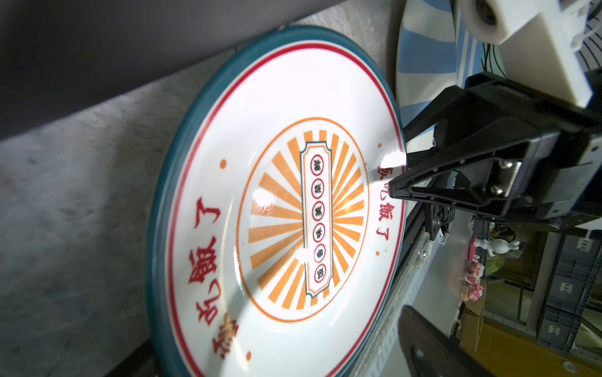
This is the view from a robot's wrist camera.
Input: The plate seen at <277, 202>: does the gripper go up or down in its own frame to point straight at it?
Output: up
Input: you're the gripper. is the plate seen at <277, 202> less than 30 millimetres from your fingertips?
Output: nope
